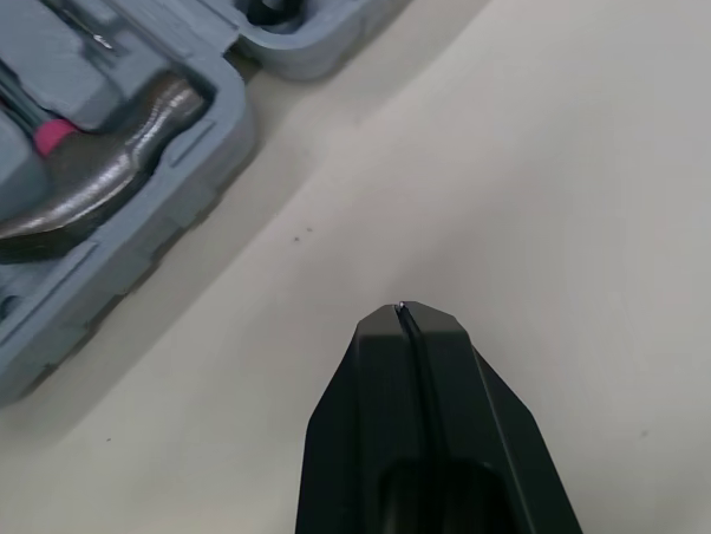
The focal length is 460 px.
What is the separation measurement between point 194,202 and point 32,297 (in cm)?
4.5

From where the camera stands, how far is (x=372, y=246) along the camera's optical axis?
128 millimetres

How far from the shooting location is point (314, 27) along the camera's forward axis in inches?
4.93

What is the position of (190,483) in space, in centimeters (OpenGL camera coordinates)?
(-4.3, -5.6, -11.9)

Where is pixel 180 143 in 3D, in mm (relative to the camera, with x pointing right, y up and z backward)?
(-45, 32, -119)

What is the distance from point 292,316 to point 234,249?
0.085 feet

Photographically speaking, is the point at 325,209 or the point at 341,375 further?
the point at 325,209

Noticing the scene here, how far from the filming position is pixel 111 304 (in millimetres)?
133

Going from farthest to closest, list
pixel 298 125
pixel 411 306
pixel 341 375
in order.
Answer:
1. pixel 298 125
2. pixel 411 306
3. pixel 341 375

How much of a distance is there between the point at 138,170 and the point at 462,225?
8.7 centimetres

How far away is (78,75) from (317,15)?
7.1cm

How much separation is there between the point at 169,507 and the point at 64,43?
0.134 m

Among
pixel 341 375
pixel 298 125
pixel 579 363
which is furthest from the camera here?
pixel 298 125

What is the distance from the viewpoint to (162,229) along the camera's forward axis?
0.409 feet

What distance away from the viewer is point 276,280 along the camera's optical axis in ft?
0.424

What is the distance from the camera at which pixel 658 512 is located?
0.106m

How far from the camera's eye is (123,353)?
129 mm

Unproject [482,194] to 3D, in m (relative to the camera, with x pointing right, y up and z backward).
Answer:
(0.035, 0.020, -0.128)

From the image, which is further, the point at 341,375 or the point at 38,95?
the point at 38,95

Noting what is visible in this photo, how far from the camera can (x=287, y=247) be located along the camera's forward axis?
13.1cm

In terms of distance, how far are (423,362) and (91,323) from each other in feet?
0.350

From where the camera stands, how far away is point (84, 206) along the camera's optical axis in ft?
0.399
